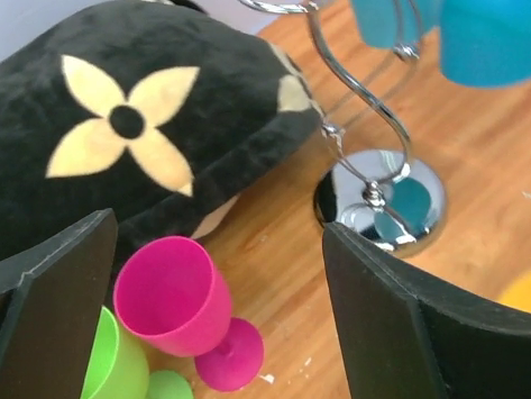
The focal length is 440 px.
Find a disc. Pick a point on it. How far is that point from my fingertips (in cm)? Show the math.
Where the fingertips would meet: pixel (218, 227), depth ≈ 14.9 cm
Disc: pixel (227, 368), depth ≈ 44.2 cm
Ahead = object depth − fingertip depth = 44.2 − 14.9 = 29.3 cm
Right of the fingertips ≈ 0.8 cm
Down from the fingertips ≈ 17.9 cm
Total distance = √(ahead² + right² + down²) = √(29.3² + 0.8² + 17.9²) = 34.3 cm
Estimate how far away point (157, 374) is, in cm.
46.0
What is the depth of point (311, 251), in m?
0.501
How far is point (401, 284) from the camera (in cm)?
9.0
